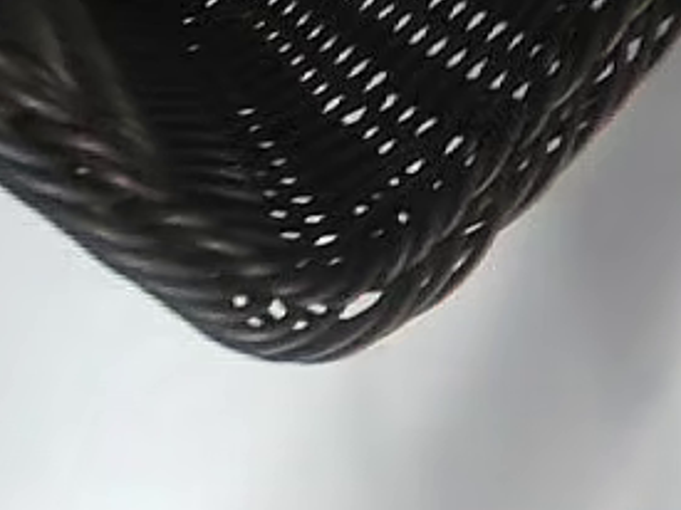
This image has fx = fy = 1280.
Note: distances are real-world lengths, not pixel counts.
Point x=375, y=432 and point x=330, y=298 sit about 18.7 centimeters from each other.
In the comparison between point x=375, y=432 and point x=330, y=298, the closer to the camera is point x=330, y=298.
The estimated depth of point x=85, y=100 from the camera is 21.5 centimeters.
